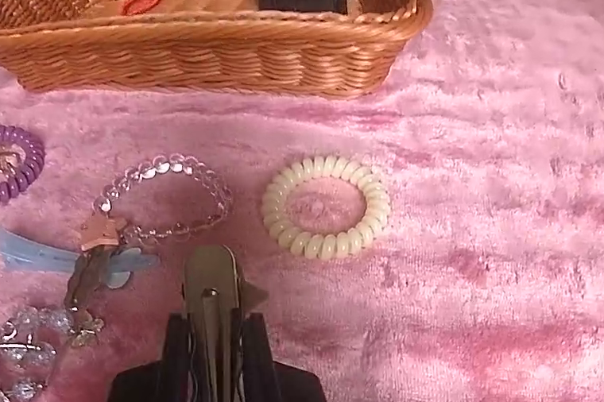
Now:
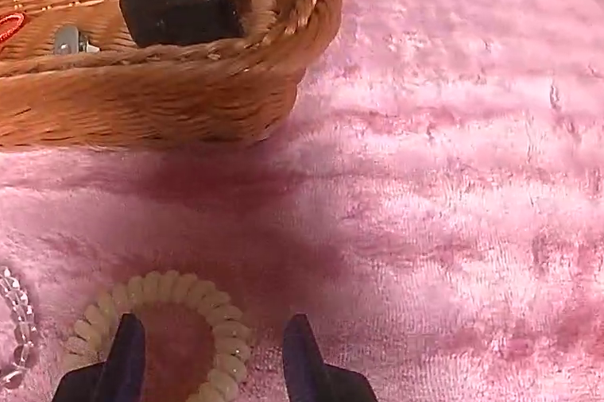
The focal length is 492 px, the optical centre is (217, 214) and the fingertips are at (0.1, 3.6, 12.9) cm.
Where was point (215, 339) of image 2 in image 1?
[366, 198]
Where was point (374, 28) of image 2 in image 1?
[435, 29]
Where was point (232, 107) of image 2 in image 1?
[360, 62]
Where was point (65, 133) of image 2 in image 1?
[224, 76]
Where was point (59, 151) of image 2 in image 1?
[213, 92]
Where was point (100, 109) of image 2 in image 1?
[262, 56]
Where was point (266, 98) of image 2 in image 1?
[381, 59]
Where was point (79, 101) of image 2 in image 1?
[247, 47]
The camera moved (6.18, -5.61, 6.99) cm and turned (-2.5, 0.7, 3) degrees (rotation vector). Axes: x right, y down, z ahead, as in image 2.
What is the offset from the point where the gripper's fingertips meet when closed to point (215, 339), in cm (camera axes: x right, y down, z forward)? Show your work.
In image 1: (366, 198)
Lens distortion: small
With the camera's turn undone = (366, 198) rotated by (2.5, -0.7, -3) degrees = (358, 169)
Disparity in y = 169 - 339 = -170 px
Pixels from centre = 169 - 214 = -45 px
Depth = (focal length · move down - pixels from centre · move ahead) / disparity = (492 · (-5.61) - (-45) · 6.99) / (-170) = (-2760.12 - (-314.55)) / (-170) = -2445.57 / (-170) = 14.4 cm
Right of the camera = (x - centre x) · depth / focal length = (215 - 217) · 14.4 / 492 = -0.1 cm
Down from the camera = (y - centre y) · depth / focal length = (339 - 214) · 14.4 / 492 = 3.7 cm
From the fingertips = (right, down, depth) - fingertips = (-0.1, 3.7, 14.4) - (0.1, 3.6, 12.9) = (-0.2, 0.1, 1.5) cm
Would closing now pinch that exact spot? maybe
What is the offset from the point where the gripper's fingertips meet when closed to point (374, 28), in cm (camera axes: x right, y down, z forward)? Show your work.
In image 1: (435, 29)
Lens distortion: too large to triangulate
Estimated depth ≈ 23.3 cm
Right of the camera ≈ 8.2 cm
Down from the camera ≈ -9.6 cm
From the fingertips = (right, down, depth) - fingertips = (8.2, -9.6, 23.3) - (0.1, 3.6, 12.9) = (8.1, -13.2, 10.4) cm
Would closing now pinch that exact spot? no
